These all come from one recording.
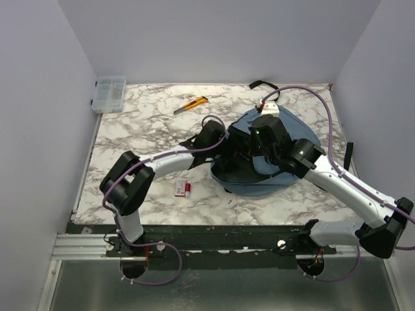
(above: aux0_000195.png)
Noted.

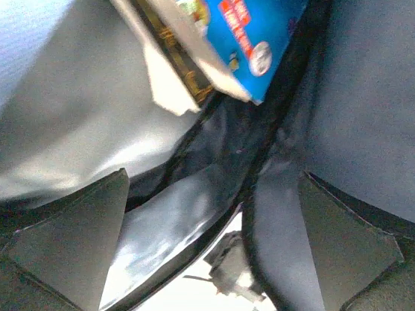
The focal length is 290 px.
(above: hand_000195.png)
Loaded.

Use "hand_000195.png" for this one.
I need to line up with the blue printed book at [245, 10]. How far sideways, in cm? right: 2 centimetres
